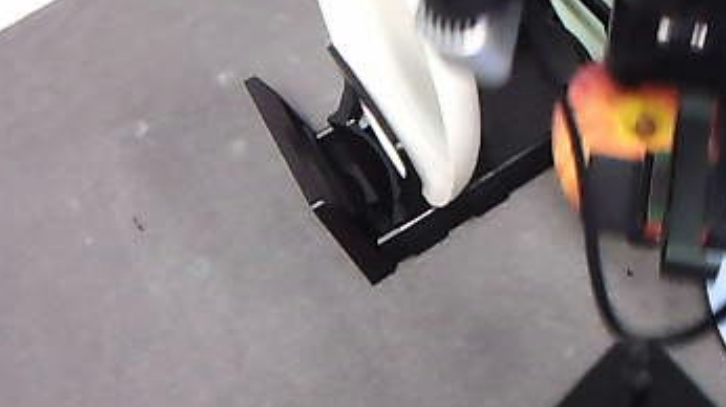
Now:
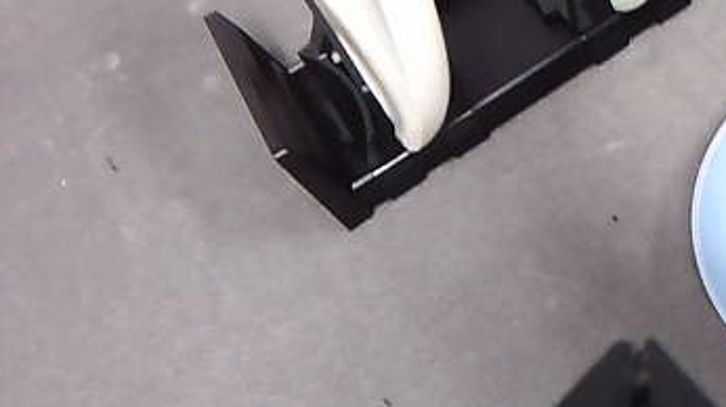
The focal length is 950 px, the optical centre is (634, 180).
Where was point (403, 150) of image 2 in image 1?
[429, 206]
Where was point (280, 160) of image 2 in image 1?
[316, 211]
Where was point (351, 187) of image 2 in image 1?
[376, 243]
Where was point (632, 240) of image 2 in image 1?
[646, 292]
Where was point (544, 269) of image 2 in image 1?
[562, 320]
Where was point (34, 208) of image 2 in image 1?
[59, 265]
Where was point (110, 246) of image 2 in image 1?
[134, 301]
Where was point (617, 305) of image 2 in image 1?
hidden
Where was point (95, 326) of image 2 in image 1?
[117, 377]
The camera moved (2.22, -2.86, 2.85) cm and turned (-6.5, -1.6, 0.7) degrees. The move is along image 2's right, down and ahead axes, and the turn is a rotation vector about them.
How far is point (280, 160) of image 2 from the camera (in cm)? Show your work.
Same point in image 1: (316, 211)
Lens distortion: small
Without the rotation = (316, 211) rotated by (6.5, 1.6, -0.7) degrees = (344, 107)
Disparity in x = 344 - 280 = 64 px
Pixels from centre = 344 - 634 = -290 px
Depth = (focal length × move right - pixels from centre × move ahead) / disparity = (950 × 2.22 - (-290) × 2.85) / 64 = (2109 - (-826.5)) / 64 = 2935.5 / 64 = 45.9 cm
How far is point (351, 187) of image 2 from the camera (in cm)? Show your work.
Same point in image 1: (376, 243)
Lens distortion: small
Without the rotation = (376, 243) rotated by (6.5, 1.6, -0.7) degrees = (405, 138)
Disparity in x = 405 - 351 = 54 px
Pixels from centre = 405 - 634 = -229 px
Depth = (focal length × move right - pixels from centre × move ahead) / disparity = (950 × 2.22 - (-229) × 2.85) / 54 = (2109 - (-652.65)) / 54 = 2761.65 / 54 = 51.1 cm
